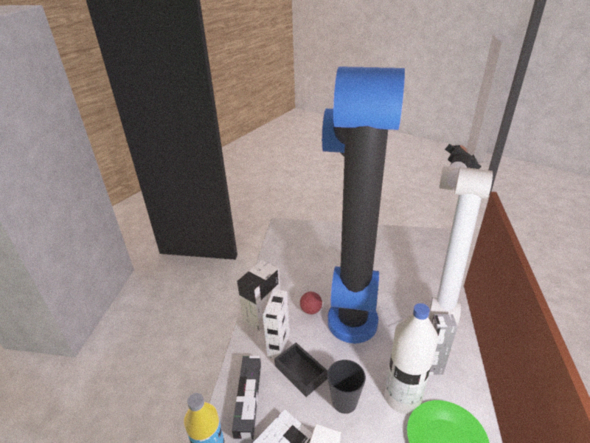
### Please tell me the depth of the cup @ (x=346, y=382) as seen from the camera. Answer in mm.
1010mm

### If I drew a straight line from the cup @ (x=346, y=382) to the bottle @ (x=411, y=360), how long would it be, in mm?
215mm

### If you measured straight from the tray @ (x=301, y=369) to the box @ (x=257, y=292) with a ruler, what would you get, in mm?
229mm

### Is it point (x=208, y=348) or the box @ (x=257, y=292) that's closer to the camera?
The box @ (x=257, y=292)

